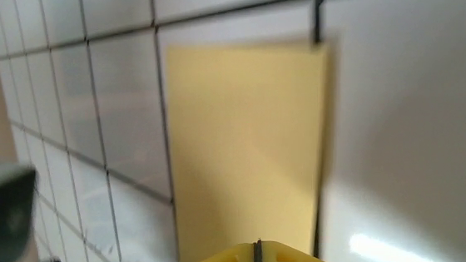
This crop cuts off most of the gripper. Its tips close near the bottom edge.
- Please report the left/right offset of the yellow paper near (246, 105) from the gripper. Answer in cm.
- left: 0.4 cm
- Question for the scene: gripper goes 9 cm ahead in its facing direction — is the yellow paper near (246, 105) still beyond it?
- no
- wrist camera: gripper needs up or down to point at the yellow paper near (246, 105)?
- up
